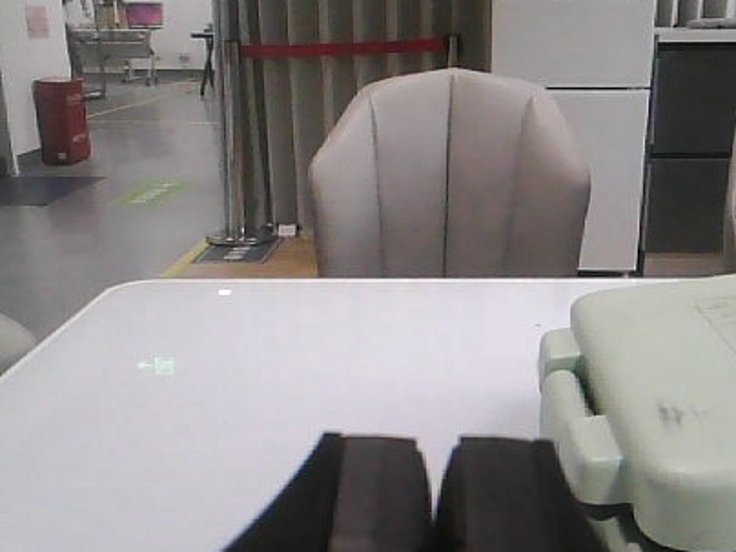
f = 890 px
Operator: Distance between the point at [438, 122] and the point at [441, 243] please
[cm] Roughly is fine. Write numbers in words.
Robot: Twenty-two centimetres
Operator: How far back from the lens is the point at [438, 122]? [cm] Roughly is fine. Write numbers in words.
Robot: One hundred sixty centimetres
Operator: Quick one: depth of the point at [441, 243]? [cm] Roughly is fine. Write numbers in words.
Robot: One hundred sixty-four centimetres
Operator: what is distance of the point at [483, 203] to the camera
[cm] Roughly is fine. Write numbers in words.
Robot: One hundred sixty centimetres
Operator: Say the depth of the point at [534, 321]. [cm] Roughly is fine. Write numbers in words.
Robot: Eighty centimetres
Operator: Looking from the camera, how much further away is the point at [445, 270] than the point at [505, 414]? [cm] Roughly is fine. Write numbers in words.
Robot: One hundred three centimetres
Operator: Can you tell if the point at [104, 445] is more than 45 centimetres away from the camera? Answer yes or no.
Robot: Yes
